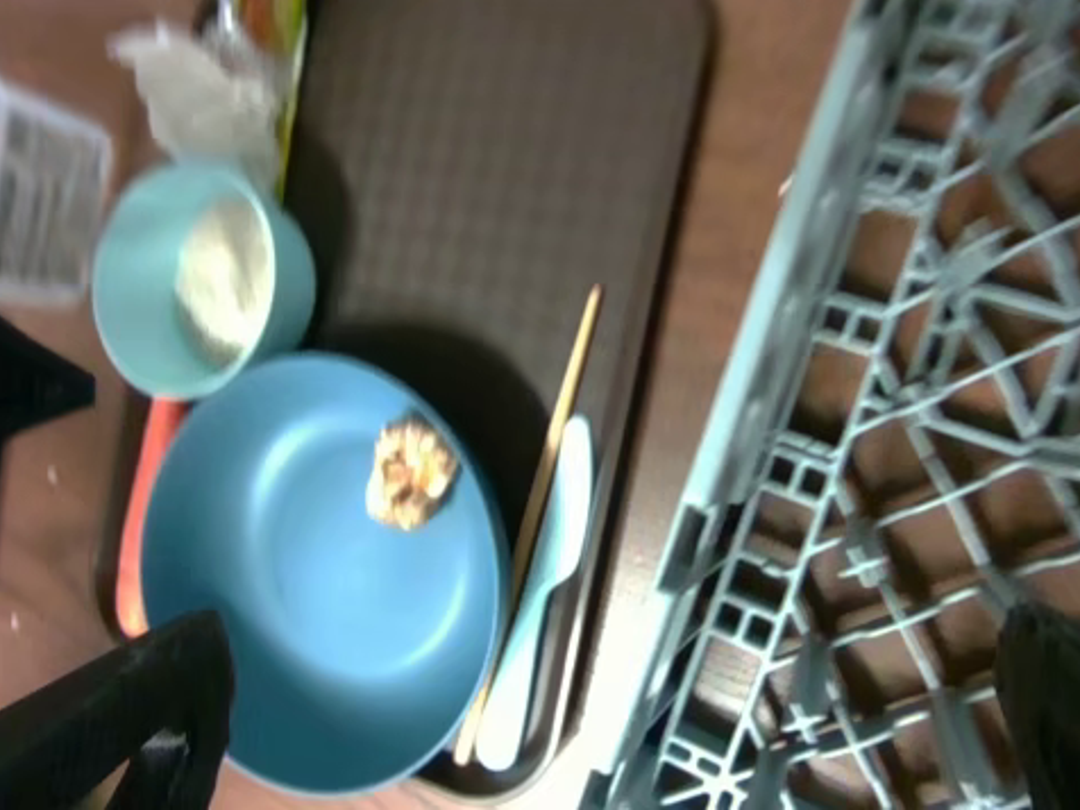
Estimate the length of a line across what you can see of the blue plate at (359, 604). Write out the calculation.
True size ≈ 19.9 cm
Edges: (220, 390), (436, 750)
Size in pixels = √((436 − 220)² + (750 − 390)²) = 420 px
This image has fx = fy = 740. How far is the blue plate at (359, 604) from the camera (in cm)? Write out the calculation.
Depth = focal length × true size / size in pixels = 740 × 19.9 / 420 = 35.1 cm
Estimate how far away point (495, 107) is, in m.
0.371
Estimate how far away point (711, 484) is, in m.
0.235
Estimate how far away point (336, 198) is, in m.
0.398
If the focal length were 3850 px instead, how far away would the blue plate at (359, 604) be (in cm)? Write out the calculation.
Depth = focal length × true size / size in pixels = 3850 × 19.9 / 420 = 182.4 cm
